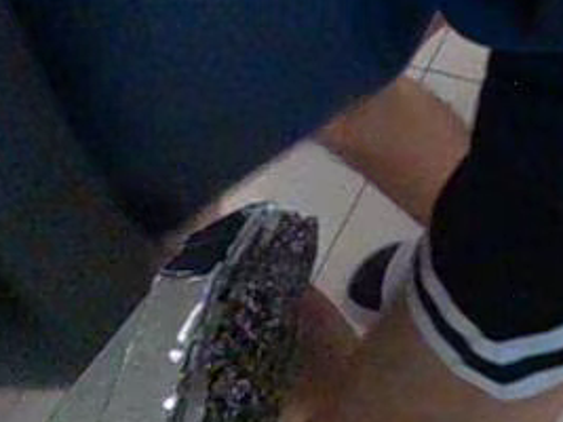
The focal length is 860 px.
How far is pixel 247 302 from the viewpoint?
91 millimetres

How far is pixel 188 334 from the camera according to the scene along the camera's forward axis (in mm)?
83

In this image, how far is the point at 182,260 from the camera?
0.308 feet

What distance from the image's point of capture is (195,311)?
0.086 metres

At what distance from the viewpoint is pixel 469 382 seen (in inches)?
11.90

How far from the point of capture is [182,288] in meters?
0.089

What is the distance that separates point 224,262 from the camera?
0.308ft

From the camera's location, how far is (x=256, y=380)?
0.283 ft
